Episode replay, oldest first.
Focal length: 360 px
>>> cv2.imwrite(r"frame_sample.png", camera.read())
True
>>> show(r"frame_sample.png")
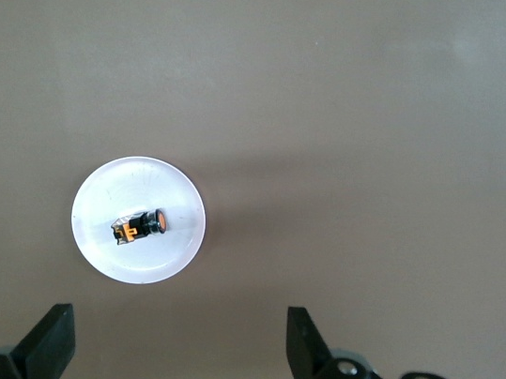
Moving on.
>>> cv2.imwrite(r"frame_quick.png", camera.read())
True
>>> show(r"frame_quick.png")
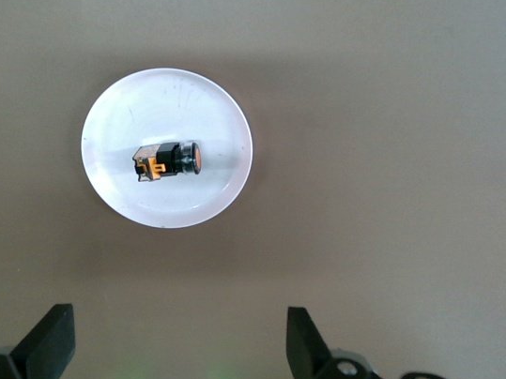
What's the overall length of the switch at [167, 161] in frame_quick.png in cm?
7.0
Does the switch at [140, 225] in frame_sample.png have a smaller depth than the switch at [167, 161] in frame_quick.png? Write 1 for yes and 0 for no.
0
